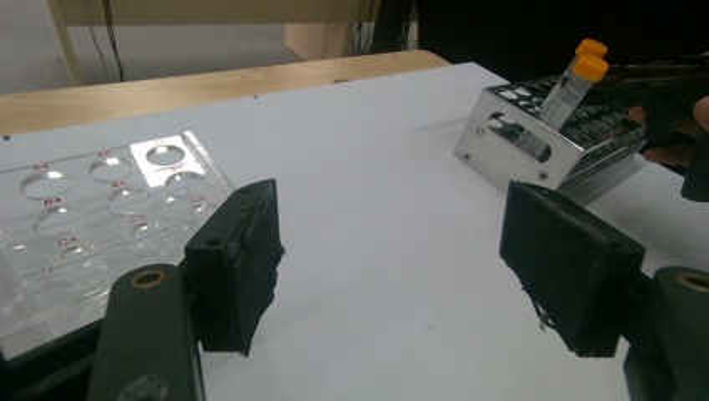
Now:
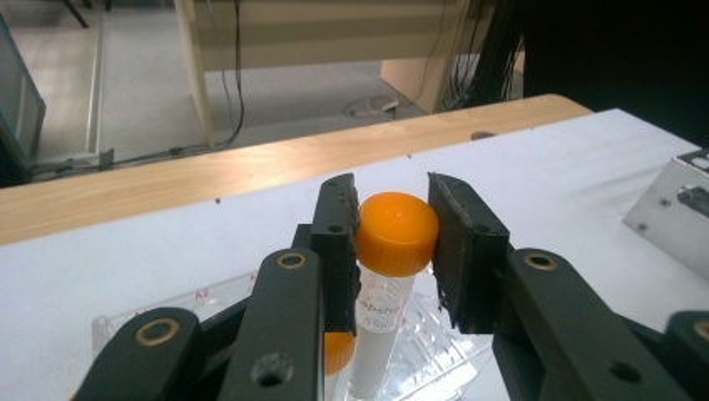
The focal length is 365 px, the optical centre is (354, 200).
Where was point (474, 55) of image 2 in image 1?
[373, 23]
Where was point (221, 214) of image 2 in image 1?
[9, 151]
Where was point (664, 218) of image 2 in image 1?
[481, 145]
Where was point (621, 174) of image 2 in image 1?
[462, 115]
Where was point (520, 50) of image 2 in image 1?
[413, 20]
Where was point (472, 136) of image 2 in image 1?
[332, 82]
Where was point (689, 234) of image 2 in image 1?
[498, 158]
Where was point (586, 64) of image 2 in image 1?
[468, 31]
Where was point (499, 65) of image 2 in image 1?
[394, 32]
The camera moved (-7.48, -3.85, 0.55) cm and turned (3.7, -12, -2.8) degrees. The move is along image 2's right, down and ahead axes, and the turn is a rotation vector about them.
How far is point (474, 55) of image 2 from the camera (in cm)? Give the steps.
Same point in image 1: (373, 23)
Lens distortion: small
With the camera's turn undone = (373, 23) rotated by (-3.7, 12, 2.8) degrees = (458, 49)
Shift in x = 458 - 474 = -16 px
Pixels from centre = 458 - 354 = 104 px
Depth = (focal length × move right - pixels from centre × move ahead) / shift = (365 × (-7.48) - 104 × 0.55) / (-16) = (-2730.2 - 57.2) / (-16) = -2787.4 / (-16) = 174.2 cm
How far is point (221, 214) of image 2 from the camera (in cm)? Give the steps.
Same point in image 1: (9, 151)
Lens distortion: small
With the camera's turn undone = (9, 151) rotated by (-3.7, 12, 2.8) degrees = (135, 168)
Shift in x = 135 - 221 = -86 px
Pixels from centre = 135 - 354 = -219 px
Depth = (focal length × move right - pixels from centre × move ahead) / shift = (365 × (-7.48) - (-219) × 0.55) / (-86) = (-2730.2 - (-120.45)) / (-86) = -2609.75 / (-86) = 30.3 cm
